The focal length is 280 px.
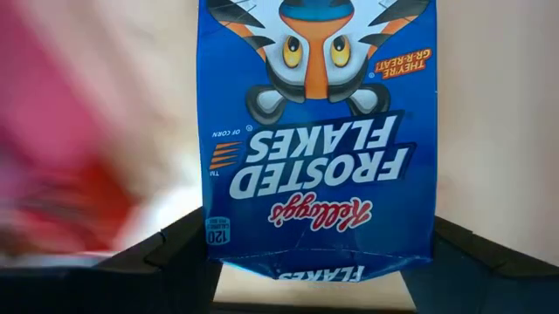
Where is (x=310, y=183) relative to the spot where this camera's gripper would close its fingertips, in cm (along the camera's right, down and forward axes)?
(-0.2, -1.2, -3.0)

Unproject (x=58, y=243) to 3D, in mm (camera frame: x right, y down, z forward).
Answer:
(-225, 85, 282)

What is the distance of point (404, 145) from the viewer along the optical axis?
0.079 meters

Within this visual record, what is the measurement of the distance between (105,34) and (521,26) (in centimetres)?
29.5

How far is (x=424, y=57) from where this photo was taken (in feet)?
0.262

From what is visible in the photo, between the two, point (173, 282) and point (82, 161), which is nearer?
point (173, 282)

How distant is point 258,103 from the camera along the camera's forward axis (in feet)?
0.266

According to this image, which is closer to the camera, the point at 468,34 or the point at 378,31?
the point at 378,31

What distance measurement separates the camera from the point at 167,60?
231mm

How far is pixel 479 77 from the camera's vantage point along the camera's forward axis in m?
0.183

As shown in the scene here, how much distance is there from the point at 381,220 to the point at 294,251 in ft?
0.084

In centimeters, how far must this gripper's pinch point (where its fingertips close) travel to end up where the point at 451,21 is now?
15.2

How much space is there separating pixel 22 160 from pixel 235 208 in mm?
272

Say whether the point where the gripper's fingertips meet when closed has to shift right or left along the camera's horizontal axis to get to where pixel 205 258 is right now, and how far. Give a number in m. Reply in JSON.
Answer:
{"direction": "left", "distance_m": 0.032}

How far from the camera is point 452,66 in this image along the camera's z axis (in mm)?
184

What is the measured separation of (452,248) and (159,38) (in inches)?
9.34

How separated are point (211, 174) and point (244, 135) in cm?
1.5

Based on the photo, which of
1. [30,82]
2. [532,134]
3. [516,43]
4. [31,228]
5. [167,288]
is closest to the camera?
[167,288]

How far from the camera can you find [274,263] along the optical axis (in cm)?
7.9

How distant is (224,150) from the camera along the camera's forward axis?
81 millimetres

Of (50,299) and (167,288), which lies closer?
(50,299)

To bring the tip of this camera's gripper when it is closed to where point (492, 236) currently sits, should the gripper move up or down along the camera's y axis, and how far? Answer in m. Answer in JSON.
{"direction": "down", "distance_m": 0.049}

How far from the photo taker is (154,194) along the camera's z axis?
0.326 m

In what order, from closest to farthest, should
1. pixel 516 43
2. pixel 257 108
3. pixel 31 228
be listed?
pixel 257 108 → pixel 516 43 → pixel 31 228

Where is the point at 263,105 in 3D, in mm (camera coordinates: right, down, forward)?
(-5, -16, 81)

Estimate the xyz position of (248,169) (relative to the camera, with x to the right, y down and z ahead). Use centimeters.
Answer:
(-0.9, 0.3, 8.0)
